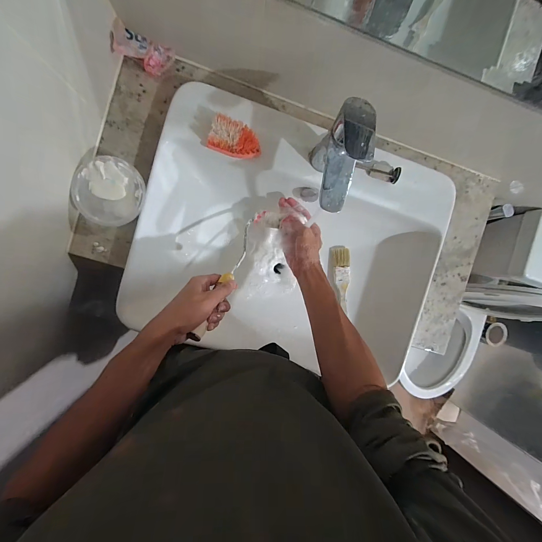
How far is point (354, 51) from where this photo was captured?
0.471m

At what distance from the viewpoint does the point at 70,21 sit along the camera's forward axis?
365mm

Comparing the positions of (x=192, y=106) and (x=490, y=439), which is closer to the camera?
(x=192, y=106)

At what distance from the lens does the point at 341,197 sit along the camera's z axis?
403 millimetres

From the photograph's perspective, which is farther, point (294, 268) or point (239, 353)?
point (294, 268)

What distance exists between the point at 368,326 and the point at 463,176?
15.09 inches

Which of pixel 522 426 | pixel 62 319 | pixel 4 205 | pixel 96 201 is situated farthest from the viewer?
pixel 522 426

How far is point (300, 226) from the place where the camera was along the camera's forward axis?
19.85 inches

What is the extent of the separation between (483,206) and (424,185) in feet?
0.583

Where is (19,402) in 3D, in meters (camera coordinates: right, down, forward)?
(-0.456, 0.238, 0.484)

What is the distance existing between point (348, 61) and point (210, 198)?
0.358 meters

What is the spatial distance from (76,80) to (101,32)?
0.094 metres

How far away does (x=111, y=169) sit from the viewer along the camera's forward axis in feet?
1.517

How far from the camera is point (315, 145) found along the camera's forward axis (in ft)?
1.630

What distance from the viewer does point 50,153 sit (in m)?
0.405

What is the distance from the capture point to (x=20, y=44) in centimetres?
31.2

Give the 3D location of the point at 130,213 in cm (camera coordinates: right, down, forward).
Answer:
(-25.0, -10.2, 47.5)

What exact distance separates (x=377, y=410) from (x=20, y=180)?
572 millimetres

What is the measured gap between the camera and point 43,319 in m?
0.485

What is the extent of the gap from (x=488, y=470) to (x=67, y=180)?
193.9 cm

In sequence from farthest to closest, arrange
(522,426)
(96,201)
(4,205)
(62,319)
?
(522,426) → (62,319) → (96,201) → (4,205)

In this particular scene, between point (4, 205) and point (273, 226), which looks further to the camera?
point (273, 226)

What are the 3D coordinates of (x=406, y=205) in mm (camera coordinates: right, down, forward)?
(273, -133, 538)
